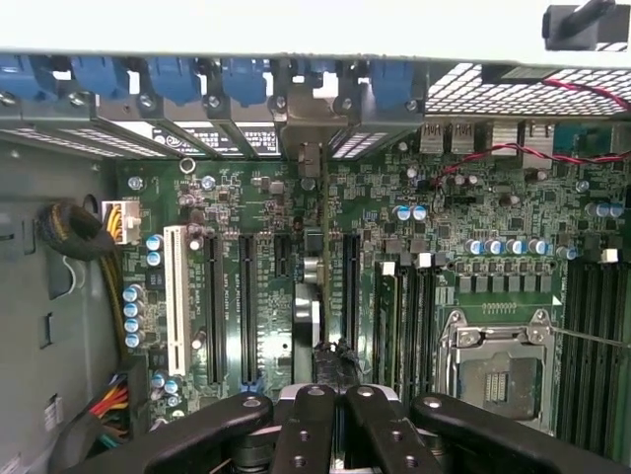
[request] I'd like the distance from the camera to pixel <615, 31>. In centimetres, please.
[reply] About 8.2 cm.
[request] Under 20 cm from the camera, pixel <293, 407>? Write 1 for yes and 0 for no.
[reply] 1
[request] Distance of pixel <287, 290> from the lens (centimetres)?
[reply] About 23.5 cm.
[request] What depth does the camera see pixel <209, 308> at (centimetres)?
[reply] About 23.0 cm.
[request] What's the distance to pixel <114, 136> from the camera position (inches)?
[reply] About 5.8 in.
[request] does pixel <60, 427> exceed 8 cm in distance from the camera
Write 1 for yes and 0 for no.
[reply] 1
